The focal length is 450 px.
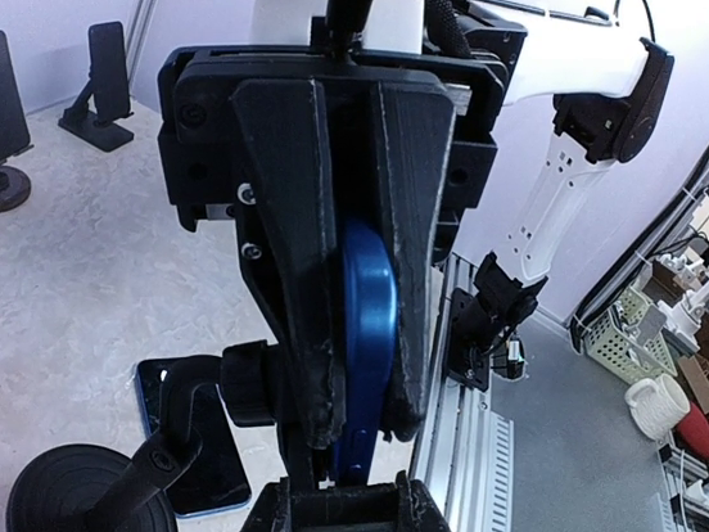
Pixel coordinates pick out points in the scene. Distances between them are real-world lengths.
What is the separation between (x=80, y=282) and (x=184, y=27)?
55.9cm

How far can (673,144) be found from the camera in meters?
0.615

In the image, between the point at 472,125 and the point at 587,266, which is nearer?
the point at 472,125

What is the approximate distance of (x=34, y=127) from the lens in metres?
0.540

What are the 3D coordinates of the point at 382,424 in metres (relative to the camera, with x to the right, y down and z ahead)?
(0.005, 0.030, 0.082)

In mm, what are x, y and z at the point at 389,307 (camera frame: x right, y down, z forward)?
(6, 7, 74)

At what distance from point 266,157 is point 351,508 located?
0.073 metres

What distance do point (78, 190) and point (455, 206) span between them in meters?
0.525

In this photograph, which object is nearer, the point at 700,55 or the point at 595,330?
the point at 700,55

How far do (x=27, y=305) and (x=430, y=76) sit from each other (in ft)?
1.369

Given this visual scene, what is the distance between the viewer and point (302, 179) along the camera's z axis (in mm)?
89

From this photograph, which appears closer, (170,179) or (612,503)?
(170,179)

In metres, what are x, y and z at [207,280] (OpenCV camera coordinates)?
(-0.166, 0.016, 0.495)

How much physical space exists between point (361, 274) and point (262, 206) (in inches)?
1.08

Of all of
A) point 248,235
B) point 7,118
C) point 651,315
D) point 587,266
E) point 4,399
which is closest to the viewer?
point 248,235

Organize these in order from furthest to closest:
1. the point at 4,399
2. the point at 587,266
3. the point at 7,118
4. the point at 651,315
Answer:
1. the point at 651,315
2. the point at 587,266
3. the point at 7,118
4. the point at 4,399

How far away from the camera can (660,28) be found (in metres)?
0.532

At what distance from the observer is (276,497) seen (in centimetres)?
7.8

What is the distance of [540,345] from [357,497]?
2.376 feet

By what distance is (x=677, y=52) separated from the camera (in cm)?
54.1

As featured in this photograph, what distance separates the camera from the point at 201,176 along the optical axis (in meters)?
0.130

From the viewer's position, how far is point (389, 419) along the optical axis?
0.262ft

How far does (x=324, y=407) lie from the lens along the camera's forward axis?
75 millimetres
